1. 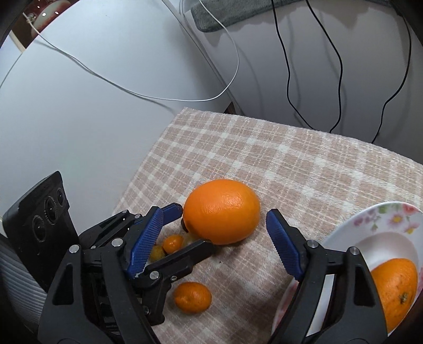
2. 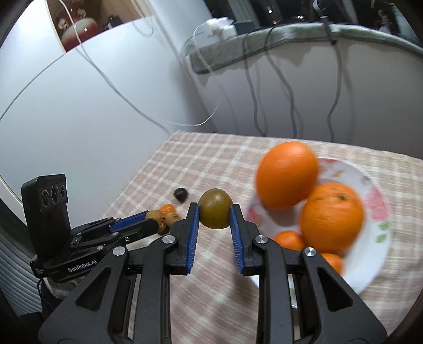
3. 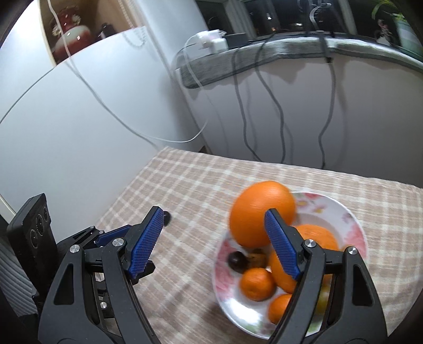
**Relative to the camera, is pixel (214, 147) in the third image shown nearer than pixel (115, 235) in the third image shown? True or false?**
false

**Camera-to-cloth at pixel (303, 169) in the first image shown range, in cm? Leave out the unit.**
16.2

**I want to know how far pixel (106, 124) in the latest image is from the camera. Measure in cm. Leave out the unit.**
34.6

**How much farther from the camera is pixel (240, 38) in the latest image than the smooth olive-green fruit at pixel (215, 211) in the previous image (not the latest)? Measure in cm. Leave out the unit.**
20.9

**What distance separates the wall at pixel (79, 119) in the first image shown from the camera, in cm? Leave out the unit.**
21.7

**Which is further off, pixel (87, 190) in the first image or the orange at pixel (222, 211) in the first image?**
pixel (87, 190) in the first image

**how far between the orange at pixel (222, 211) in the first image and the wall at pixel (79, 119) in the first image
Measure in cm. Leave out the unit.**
29.9

